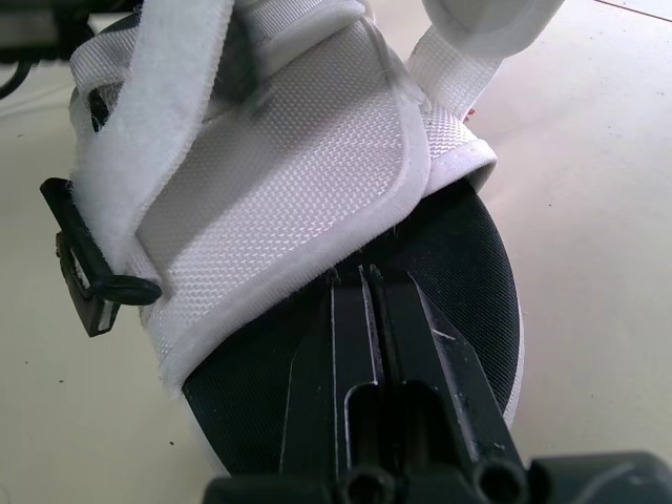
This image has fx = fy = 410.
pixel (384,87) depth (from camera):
89 mm
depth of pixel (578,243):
130 mm
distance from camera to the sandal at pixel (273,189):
84 mm
